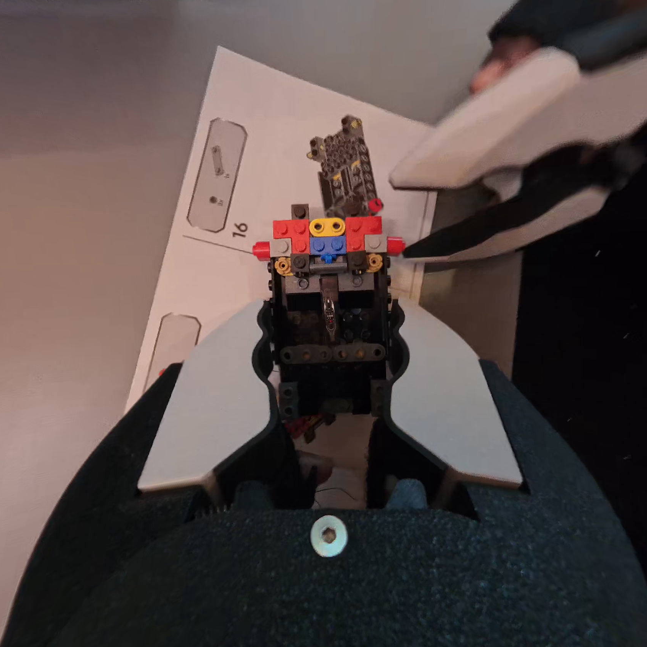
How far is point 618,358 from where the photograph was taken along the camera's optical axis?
0.620 feet

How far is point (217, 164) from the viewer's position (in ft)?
0.494

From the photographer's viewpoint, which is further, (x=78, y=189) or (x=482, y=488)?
(x=78, y=189)

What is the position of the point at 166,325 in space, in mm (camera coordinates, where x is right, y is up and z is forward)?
(-72, -1, 143)

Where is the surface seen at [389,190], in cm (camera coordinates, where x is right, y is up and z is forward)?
(3.6, 7.2, 16.6)

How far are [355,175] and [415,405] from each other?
0.130m

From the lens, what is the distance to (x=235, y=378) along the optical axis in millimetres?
87

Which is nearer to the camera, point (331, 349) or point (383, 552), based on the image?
point (383, 552)

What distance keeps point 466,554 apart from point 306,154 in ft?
0.553

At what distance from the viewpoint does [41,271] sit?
0.136 m

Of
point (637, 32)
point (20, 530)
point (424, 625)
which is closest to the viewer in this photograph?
point (424, 625)

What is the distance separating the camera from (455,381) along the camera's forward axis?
83 mm

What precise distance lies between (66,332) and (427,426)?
15.2 cm

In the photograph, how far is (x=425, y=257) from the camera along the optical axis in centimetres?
15.0

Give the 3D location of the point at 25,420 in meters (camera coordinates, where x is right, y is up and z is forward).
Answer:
(-0.125, -0.040, 0.132)

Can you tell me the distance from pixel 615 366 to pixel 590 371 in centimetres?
1.6

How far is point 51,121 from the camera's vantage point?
0.139 meters

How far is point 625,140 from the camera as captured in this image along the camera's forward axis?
4.76 inches

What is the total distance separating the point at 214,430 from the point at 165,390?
2.2 cm

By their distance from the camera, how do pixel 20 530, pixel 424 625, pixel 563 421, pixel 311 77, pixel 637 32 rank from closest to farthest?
pixel 424 625
pixel 637 32
pixel 20 530
pixel 311 77
pixel 563 421

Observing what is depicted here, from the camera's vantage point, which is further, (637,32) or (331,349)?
(331,349)

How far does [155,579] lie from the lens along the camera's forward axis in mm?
46
